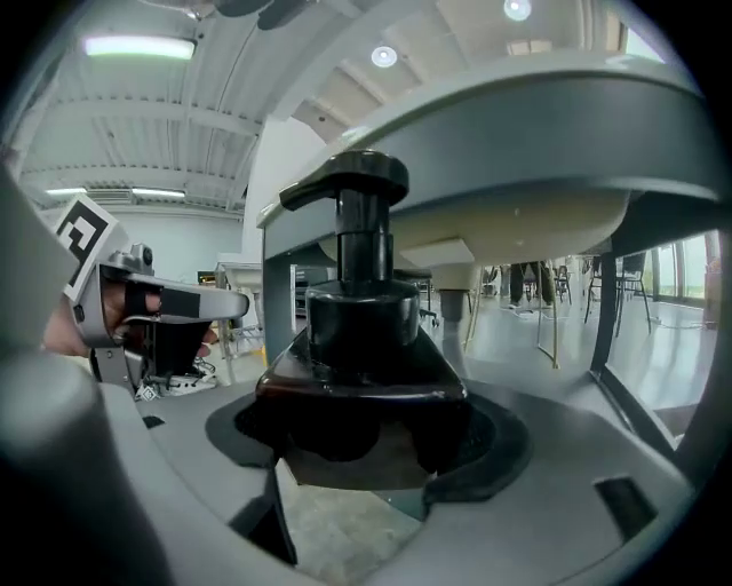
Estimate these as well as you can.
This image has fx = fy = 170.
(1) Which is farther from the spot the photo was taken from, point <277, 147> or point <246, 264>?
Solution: point <277, 147>
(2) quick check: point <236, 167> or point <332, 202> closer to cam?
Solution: point <332, 202>
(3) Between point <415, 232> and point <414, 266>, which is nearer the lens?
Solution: point <415, 232>
